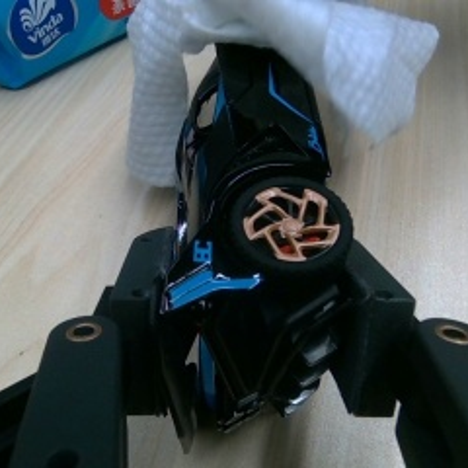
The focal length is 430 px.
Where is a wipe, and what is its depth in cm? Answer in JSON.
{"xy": [22, 36], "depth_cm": 20.0}
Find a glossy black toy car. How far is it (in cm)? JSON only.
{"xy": [264, 227], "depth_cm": 7.3}
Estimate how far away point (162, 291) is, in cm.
7.8
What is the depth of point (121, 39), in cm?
24.3
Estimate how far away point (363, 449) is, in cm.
11.0
